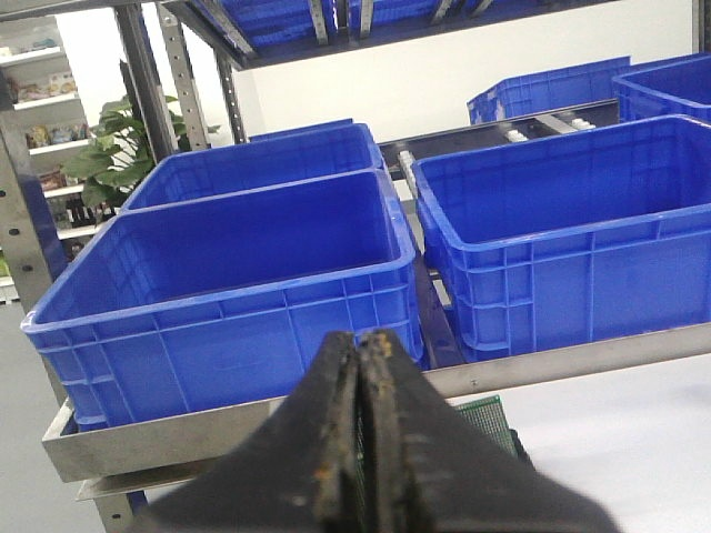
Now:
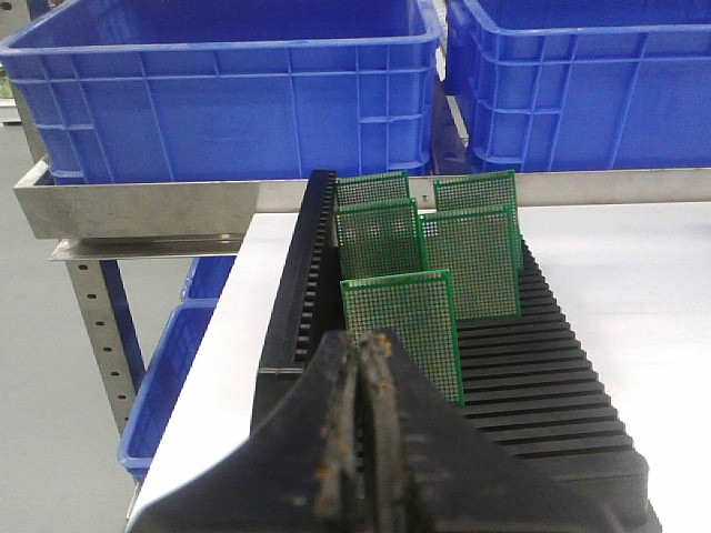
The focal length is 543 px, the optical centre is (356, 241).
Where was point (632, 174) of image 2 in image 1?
[612, 343]
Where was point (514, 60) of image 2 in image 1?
[482, 267]
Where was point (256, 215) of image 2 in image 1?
hidden
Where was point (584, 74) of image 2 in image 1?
[547, 268]
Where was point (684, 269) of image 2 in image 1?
[678, 448]
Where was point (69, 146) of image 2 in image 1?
[92, 396]
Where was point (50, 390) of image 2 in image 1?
out of view
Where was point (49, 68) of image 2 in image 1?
[72, 336]
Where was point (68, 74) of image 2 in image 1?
[89, 338]
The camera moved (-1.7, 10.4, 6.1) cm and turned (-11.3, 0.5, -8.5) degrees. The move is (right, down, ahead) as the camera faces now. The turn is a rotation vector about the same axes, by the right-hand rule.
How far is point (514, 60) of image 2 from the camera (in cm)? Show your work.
In image 1: (482, 267)
Lens distortion: small
With the camera's turn undone = (482, 267) rotated by (11.3, -0.5, 8.5) degrees = (481, 178)
Shift in y = 178 - 60 = 118 px
Pixels from centre = 178 - 241 = -63 px
Depth = (focal length * move down - pixels from centre * move ahead) / shift = (543 * 10.4 - (-63) * 6.1) / 118 = (5647.2 - (-384.3)) / 118 = 6031.5 / 118 = 51.1 cm
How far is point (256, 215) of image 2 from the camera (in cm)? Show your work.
In image 1: hidden, so can't triangulate
Depth ~ 60.0 cm
